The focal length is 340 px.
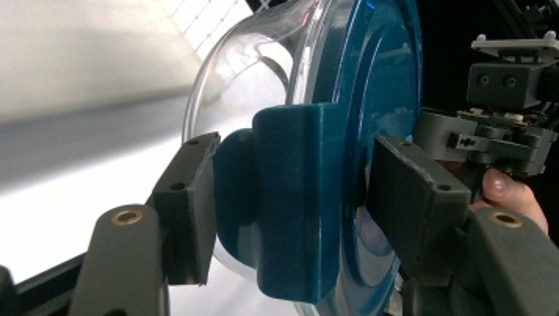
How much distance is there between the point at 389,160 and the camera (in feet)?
0.335

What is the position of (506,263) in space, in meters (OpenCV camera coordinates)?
(0.041, 0.019, 0.060)

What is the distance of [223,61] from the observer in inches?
6.26

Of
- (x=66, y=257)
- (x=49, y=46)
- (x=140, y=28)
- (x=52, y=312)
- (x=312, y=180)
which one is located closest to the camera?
(x=52, y=312)

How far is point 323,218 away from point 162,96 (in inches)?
11.22

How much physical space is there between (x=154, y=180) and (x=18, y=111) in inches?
4.16

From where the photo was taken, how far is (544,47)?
245 millimetres

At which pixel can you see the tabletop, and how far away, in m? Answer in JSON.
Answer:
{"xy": [36, 122], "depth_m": 0.241}

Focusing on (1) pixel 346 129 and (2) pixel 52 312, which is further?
(1) pixel 346 129

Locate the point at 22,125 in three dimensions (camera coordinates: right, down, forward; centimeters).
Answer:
(-17.9, -2.2, 23.3)

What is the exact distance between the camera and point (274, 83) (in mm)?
126

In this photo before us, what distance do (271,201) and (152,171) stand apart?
0.729 ft

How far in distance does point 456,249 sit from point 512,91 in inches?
8.52

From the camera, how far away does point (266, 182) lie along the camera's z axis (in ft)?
0.313

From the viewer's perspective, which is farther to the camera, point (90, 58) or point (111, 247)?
point (90, 58)

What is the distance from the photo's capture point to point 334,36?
0.100 metres

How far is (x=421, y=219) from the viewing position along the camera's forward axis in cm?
8.2

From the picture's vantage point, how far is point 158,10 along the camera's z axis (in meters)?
0.394
